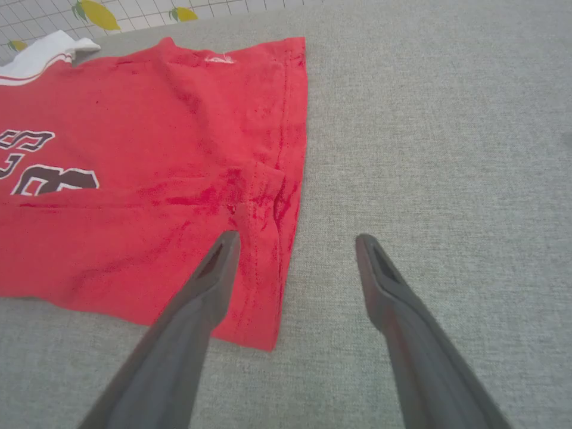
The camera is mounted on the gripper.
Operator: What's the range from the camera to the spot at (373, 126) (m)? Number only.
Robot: 0.196
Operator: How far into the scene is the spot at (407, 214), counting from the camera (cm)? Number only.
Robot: 16.1
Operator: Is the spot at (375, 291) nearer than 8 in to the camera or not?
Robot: Yes
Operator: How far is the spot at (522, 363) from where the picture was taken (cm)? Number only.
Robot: 12.3
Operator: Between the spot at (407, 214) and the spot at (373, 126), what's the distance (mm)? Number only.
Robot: 69
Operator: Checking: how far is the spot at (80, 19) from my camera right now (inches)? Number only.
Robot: 32.7
